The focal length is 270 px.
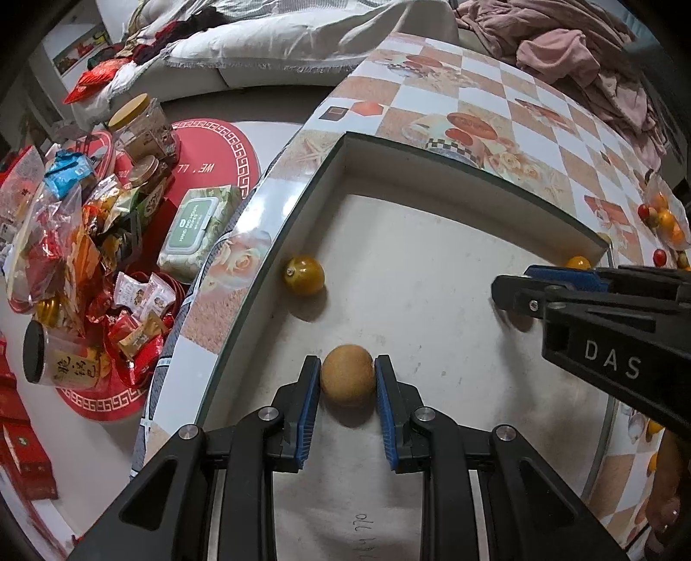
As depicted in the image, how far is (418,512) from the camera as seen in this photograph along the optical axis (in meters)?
0.103

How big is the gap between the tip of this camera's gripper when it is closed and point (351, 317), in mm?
25

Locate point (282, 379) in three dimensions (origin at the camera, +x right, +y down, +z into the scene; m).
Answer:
(-0.034, 0.044, 0.130)

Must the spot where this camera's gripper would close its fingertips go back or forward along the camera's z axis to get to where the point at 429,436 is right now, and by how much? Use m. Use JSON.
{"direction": "back", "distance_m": 0.063}

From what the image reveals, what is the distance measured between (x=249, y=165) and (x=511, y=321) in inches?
19.35

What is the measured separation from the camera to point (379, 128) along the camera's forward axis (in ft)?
0.646

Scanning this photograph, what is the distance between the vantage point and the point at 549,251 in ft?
0.508

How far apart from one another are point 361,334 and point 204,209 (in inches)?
13.00

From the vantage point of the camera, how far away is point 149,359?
0.278 meters

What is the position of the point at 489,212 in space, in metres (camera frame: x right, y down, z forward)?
(0.098, -0.057, 0.160)

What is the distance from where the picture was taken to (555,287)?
0.087 meters

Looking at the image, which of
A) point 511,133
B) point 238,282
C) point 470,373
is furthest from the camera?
point 511,133

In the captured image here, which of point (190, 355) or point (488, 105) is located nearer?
point (190, 355)

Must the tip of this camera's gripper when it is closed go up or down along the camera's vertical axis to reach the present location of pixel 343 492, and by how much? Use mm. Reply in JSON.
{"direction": "down", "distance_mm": 65}

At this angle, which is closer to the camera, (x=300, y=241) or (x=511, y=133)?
(x=300, y=241)

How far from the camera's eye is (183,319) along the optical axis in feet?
0.488

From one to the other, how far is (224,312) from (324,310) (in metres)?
0.062

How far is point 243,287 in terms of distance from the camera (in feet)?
0.498

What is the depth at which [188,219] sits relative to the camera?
33.1 cm

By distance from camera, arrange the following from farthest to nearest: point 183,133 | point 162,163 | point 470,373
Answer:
point 183,133 → point 162,163 → point 470,373

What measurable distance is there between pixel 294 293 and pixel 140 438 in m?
0.155

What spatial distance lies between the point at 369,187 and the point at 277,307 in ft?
0.328

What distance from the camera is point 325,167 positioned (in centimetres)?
14.1

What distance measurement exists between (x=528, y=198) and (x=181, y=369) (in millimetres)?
245

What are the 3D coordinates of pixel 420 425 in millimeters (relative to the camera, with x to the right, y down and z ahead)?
(22, 39, 71)

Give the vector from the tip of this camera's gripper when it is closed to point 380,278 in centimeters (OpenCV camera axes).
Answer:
(1.8, -4.4, 1.8)

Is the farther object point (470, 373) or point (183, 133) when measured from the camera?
point (183, 133)
